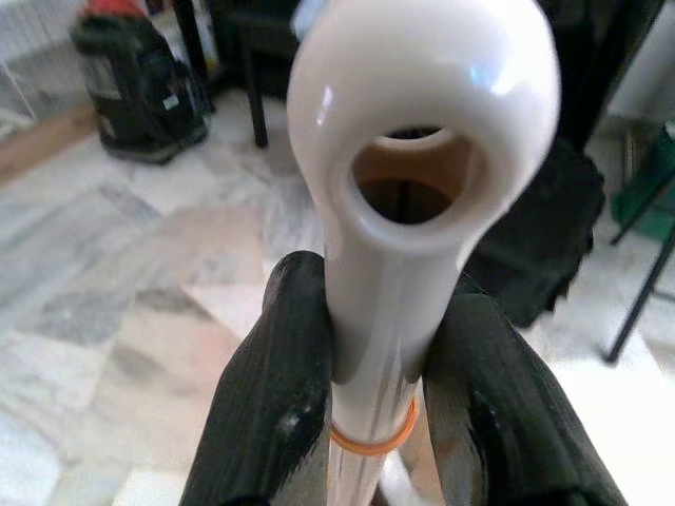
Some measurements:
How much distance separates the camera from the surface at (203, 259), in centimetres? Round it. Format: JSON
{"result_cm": 111}
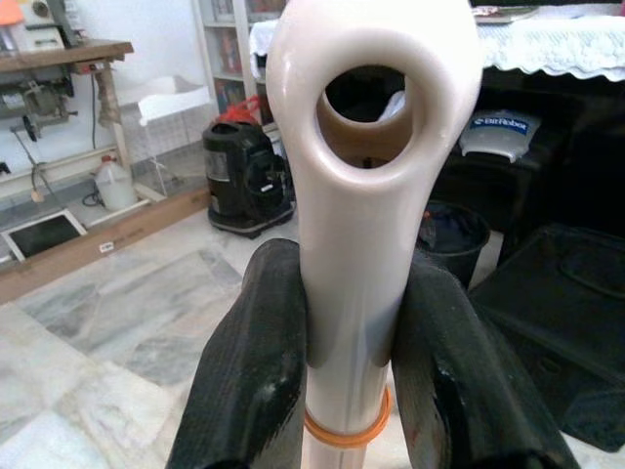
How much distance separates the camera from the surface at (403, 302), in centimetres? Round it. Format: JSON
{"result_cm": 8}
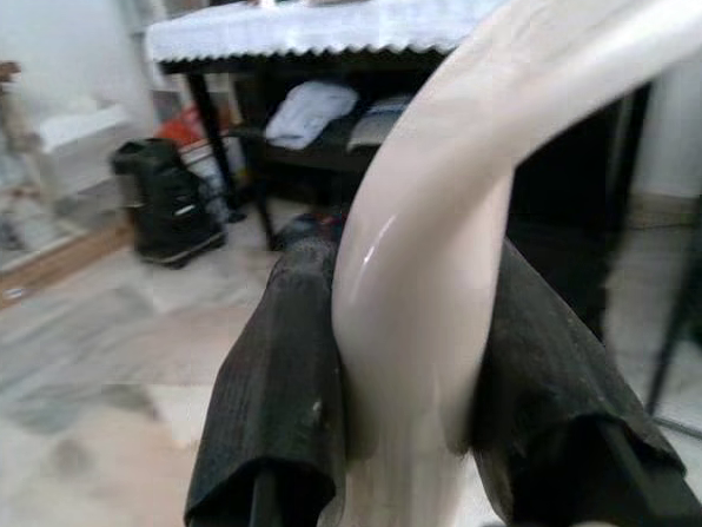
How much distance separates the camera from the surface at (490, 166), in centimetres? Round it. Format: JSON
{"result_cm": 7}
